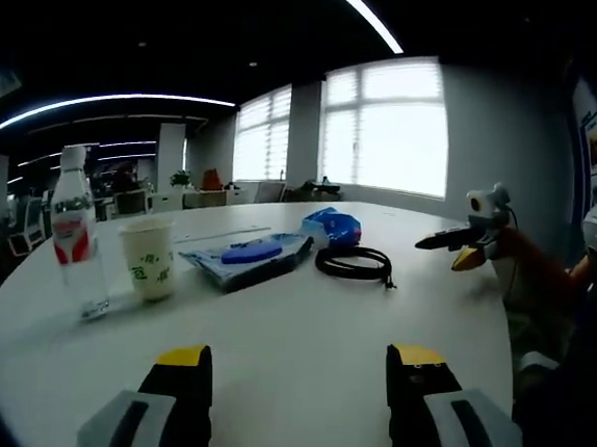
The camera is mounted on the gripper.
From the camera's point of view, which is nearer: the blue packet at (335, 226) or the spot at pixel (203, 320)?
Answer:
I'd say the spot at pixel (203, 320).
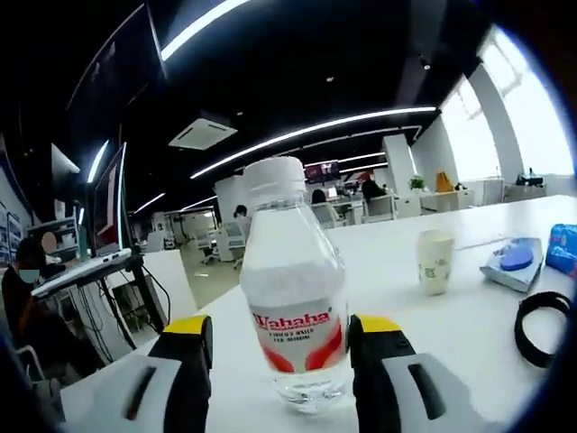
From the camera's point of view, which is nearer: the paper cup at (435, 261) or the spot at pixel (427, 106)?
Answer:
I'd say the paper cup at (435, 261).
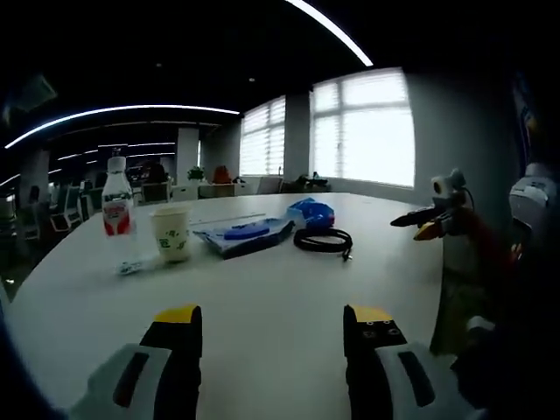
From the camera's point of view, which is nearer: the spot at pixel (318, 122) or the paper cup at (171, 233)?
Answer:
I'd say the paper cup at (171, 233).
